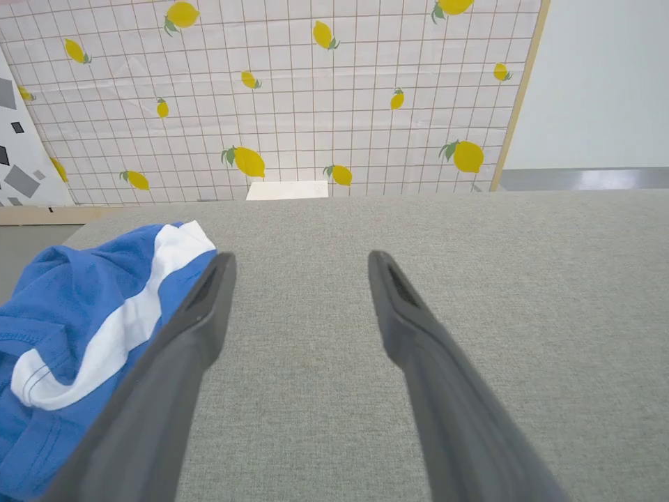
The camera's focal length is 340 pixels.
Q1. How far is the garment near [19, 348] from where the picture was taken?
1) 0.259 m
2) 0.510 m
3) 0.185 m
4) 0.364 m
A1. 3) 0.185 m

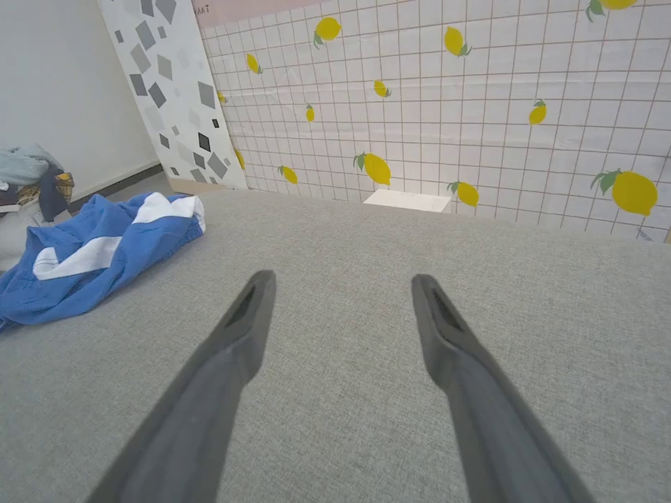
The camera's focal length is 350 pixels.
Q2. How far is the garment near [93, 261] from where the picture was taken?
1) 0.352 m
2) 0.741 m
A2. 1) 0.352 m

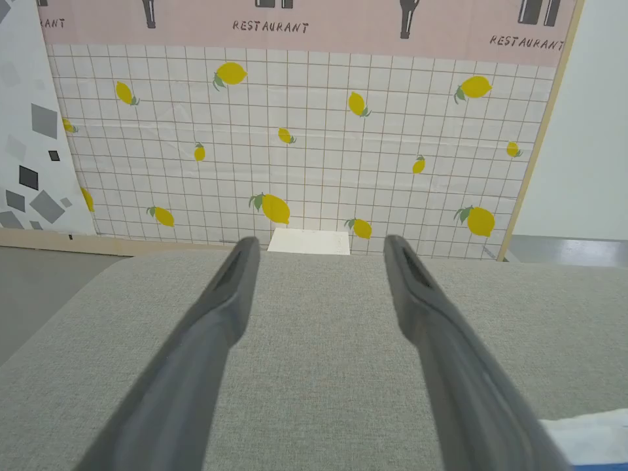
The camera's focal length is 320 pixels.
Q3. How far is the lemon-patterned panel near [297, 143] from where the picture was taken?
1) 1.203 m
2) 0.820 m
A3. 2) 0.820 m

